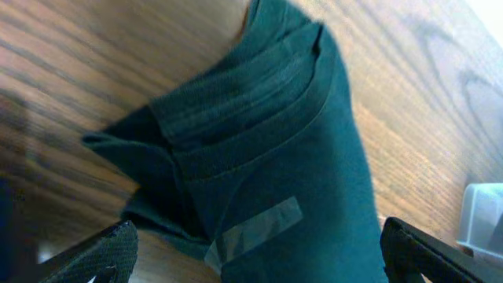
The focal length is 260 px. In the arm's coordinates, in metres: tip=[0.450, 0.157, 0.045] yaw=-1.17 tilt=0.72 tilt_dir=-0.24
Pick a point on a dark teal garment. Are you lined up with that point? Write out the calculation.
Dark teal garment: pixel (241, 144)
Spot straight below the gripper: (208, 211)
Gap right in the image ≈ 0.018 m
Gap up in the image ≈ 0.038 m
Image right, in the arm's axes = (cos(yaw), sin(yaw)) = (cos(-1.17), sin(-1.17)) = (0.390, -0.921)
Image up, in the arm's axes = (-sin(yaw), cos(yaw)) = (0.921, 0.390)
Move = gap right × image right + gap up × image up = 0.018 × (0.390, -0.921) + 0.038 × (0.921, 0.390) = (0.042, -0.002) m
New position = tip + move = (0.450, 0.157) + (0.042, -0.002) = (0.492, 0.155) m
Distance to move = √(0.042² + (-0.002)²) = 0.042 m
Lined up (within 0.02 m)? 0.042 ≥ 0.02, so no
